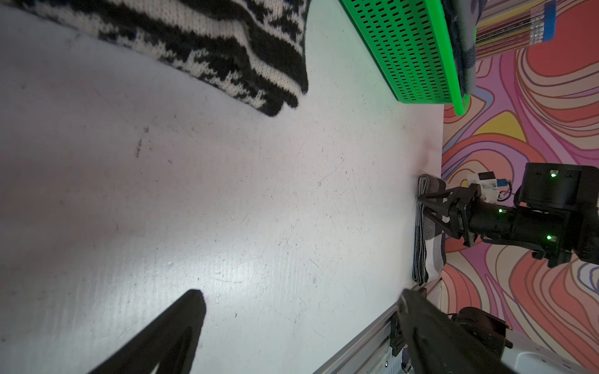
The Euclidean distance from the gripper fingertips to the bright green basket located at column 402, row 27 is 29 cm.
